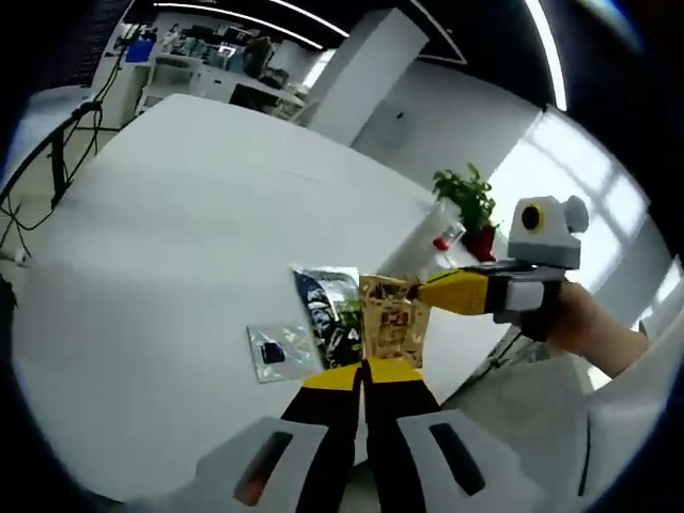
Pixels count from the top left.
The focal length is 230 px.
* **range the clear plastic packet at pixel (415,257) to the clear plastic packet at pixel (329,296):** 13.4 centimeters
